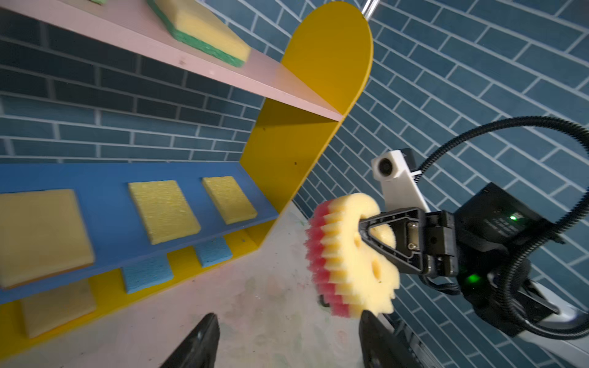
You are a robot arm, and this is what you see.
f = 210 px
### Current distance from fingertips to the tan foam sponge seen at x=46, y=247? A rough figure will do.
314 mm

### Work out how far left or right the blue board seen at x=117, y=234 is from the claw. A rough figure will do.
247 mm left

### fingertips to the pale yellow sponge seen at x=170, y=221, forward component along the tool axis only? A rough figure will do.
237 mm

### Tell me the sideways distance I'd have to cover to line up with the pale yellow sponge seen at x=170, y=221. A rough figure will do.
191 mm left

### How far ahead of the fingertips, along the approach axis, is the blue board seen at x=117, y=234? A rough figure will do.
195 mm

